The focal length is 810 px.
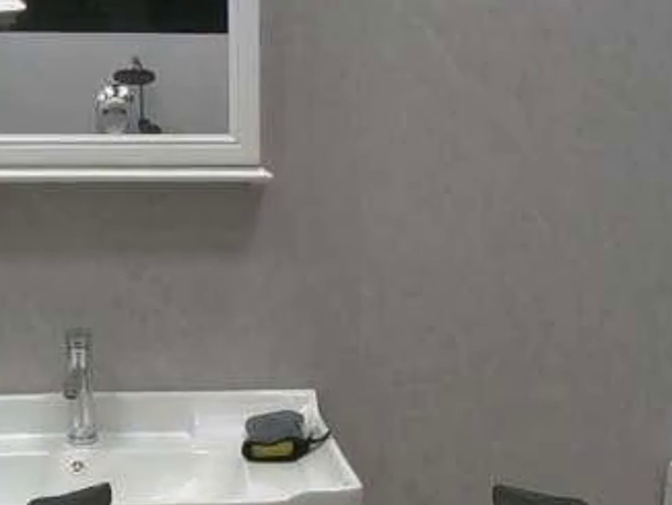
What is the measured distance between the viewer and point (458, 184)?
4.861ft

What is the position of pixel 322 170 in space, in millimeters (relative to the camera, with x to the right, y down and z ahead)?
(-26, -143, 1440)

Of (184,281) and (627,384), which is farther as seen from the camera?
(627,384)

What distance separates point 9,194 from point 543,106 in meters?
0.952

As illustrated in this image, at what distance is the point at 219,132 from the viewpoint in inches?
52.42

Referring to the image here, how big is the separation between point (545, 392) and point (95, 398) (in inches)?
32.34

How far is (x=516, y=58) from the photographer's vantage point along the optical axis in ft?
4.889

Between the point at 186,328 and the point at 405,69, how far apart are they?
0.596m

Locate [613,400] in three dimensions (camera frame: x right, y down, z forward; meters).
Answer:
(0.518, 0.281, 1.545)

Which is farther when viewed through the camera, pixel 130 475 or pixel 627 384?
pixel 627 384

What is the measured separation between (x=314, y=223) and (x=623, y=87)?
611 millimetres

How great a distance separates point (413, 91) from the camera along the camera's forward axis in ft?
4.797

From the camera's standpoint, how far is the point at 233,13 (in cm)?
129.7

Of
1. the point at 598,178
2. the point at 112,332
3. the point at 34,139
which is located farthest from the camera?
the point at 598,178

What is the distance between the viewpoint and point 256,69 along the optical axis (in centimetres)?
130.4

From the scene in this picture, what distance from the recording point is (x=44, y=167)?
125.5 centimetres

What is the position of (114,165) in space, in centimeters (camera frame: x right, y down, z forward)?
(-35.4, -13.8, 127.5)

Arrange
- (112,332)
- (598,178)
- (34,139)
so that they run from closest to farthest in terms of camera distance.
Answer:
(34,139) → (112,332) → (598,178)

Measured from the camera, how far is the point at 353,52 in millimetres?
1441

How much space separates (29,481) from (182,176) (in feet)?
1.813

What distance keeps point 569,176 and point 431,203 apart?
0.259 m

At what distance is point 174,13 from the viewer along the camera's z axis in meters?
1.309

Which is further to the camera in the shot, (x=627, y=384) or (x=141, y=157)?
(x=627, y=384)
